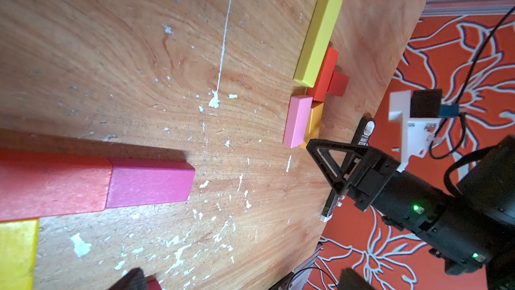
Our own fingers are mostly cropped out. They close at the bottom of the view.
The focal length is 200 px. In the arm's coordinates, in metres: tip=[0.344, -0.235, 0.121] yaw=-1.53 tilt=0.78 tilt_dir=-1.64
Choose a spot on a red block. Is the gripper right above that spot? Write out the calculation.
Red block: at (31, 187)
Spot straight below the gripper: (159, 193)
Gap right in the image ≈ -0.057 m
Gap up in the image ≈ 0.035 m
Image right, in the arm's axes = (cos(yaw), sin(yaw)) = (cos(-1.53), sin(-1.53)) = (0.041, -0.999)
Image up, in the arm's axes = (-sin(yaw), cos(yaw)) = (0.999, 0.041)
Move = gap right × image right + gap up × image up = -0.057 × (0.041, -0.999) + 0.035 × (0.999, 0.041) = (0.033, 0.058) m
New position = tip + move = (0.344, -0.235) + (0.033, 0.058) = (0.377, -0.177) m
Length of the move = √(0.033² + 0.058²) = 0.067 m
Lined up (within 0.02 m)? 0.067 ≥ 0.02, so no
